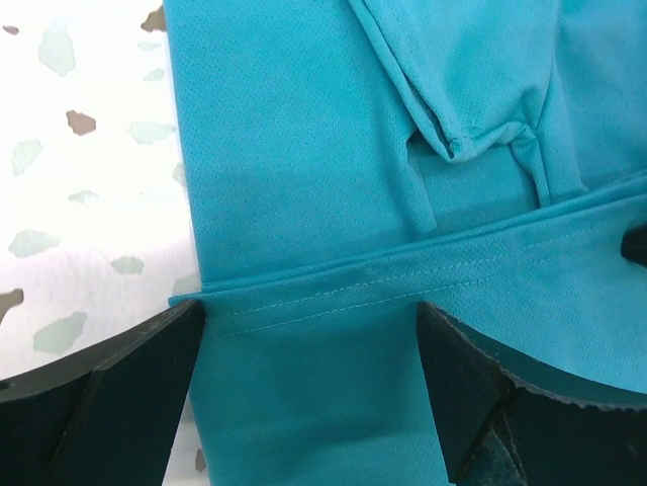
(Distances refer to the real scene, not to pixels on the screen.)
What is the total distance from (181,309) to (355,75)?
111 millimetres

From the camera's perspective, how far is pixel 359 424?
153 mm

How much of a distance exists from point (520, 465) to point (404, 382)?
83 mm

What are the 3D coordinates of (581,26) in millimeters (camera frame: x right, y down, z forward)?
(110, -96, 171)

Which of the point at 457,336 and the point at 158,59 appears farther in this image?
the point at 158,59

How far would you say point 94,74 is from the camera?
14.8 cm

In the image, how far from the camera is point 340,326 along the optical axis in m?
0.15

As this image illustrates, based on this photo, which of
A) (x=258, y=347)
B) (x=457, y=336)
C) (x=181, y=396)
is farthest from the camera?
(x=258, y=347)

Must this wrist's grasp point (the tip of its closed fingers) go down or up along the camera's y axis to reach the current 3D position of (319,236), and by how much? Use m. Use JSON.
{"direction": "up", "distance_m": 0.028}

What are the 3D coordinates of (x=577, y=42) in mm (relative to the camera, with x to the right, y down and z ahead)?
(108, -89, 171)

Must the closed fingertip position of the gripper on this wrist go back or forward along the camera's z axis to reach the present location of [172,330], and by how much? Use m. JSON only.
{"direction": "back", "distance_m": 0.028}

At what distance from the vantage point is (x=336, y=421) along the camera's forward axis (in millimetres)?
152

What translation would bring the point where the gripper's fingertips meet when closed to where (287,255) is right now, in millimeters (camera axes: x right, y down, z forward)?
(-8, -21, 6)

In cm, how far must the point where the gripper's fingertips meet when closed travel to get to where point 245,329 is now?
2.5

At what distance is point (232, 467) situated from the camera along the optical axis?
15.1 cm

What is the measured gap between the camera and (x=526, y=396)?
7.0 centimetres

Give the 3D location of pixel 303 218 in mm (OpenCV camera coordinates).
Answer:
(-10, -11, 155)

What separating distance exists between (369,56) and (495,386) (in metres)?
0.13

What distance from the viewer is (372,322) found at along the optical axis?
15.1 cm

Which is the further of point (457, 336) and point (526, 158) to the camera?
point (526, 158)

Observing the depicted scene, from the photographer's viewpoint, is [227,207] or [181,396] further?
[227,207]

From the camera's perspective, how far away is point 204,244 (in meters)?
0.15

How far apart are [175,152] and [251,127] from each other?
0.102 ft

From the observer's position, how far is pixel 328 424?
15.2 centimetres

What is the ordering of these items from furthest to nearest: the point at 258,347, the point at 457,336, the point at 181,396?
the point at 258,347 → the point at 181,396 → the point at 457,336

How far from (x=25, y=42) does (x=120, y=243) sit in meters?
0.08

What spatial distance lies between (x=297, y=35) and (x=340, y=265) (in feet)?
0.30
